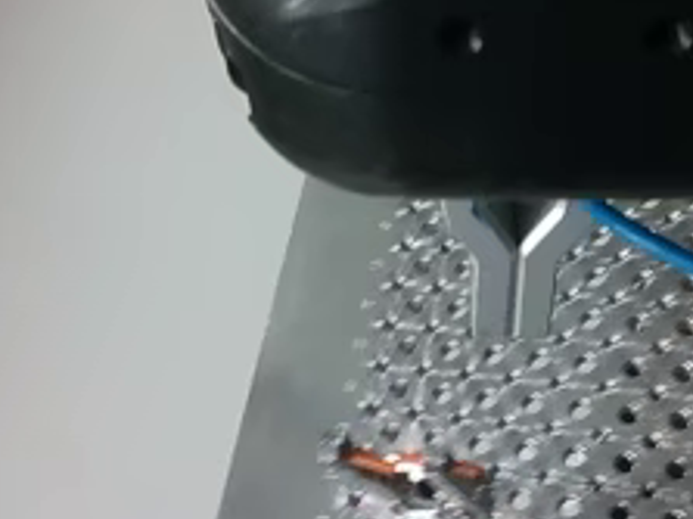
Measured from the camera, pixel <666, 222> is 40.6 cm away.
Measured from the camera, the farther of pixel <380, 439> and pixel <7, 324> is pixel <7, 324>.
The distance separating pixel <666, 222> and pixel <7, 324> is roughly 33.7 cm.
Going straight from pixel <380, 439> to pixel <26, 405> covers 18.9 cm.
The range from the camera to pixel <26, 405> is 48.7 cm.
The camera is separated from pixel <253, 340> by 45.5 cm.
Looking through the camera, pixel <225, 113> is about 52.3 cm away.
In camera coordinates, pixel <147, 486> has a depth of 44.5 cm.
